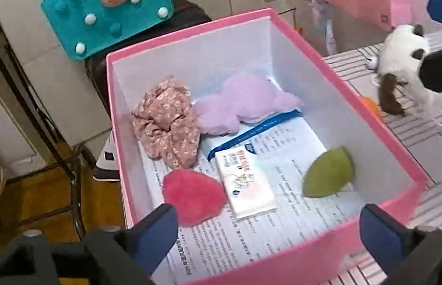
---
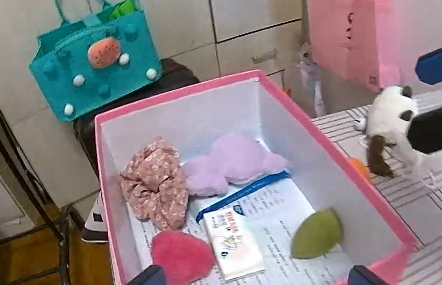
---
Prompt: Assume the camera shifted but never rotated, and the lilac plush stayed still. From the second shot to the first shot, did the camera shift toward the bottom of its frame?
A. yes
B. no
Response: A. yes

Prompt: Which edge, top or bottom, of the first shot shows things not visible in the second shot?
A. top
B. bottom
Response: B. bottom

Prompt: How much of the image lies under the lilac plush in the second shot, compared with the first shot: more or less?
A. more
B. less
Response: B. less

